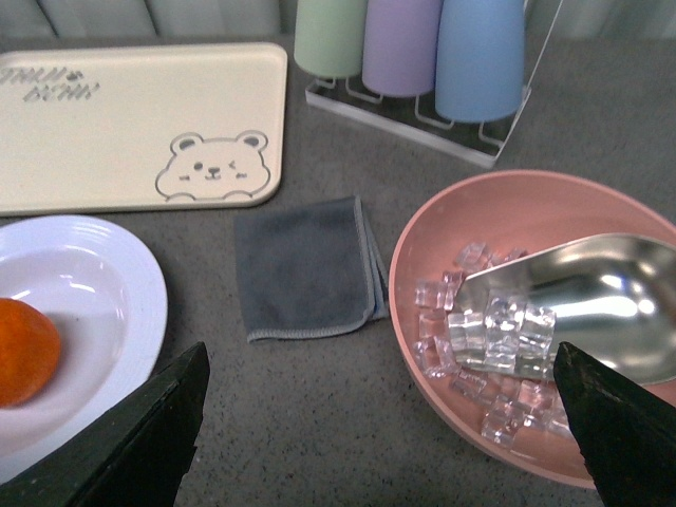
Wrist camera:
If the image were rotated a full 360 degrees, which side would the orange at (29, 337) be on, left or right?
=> left
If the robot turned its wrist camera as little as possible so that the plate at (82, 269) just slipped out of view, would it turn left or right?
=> right
